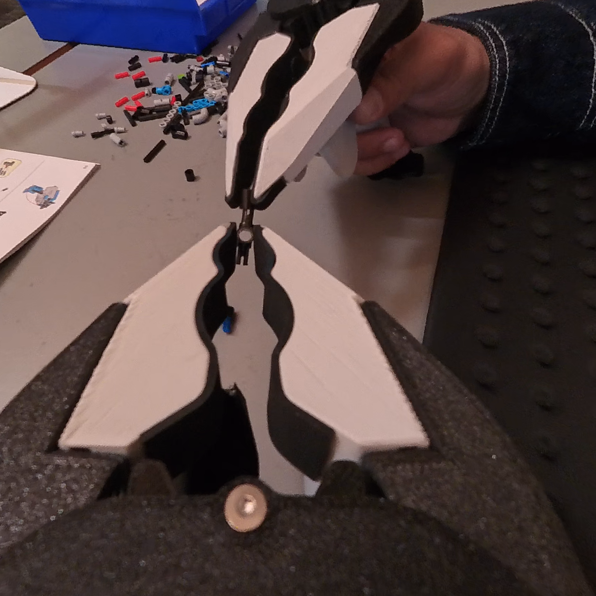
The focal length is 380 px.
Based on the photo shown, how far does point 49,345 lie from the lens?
0.216m

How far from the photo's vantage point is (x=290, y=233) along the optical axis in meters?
0.269

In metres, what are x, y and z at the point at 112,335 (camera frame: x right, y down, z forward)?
(-0.042, 0.008, 0.081)

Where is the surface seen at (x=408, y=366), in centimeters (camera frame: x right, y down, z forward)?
(2.2, 1.3, 8.3)

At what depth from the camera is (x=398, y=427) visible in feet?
0.234

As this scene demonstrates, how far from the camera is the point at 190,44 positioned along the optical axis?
413 millimetres

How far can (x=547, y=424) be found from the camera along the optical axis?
0.183 metres

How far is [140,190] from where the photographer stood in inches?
11.56

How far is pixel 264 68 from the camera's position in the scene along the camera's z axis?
0.167m

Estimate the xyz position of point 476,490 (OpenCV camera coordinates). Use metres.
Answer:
(0.026, 0.028, 0.064)

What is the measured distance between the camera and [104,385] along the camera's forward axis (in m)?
0.071

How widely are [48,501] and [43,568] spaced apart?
11mm

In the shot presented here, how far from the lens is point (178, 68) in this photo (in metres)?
0.409
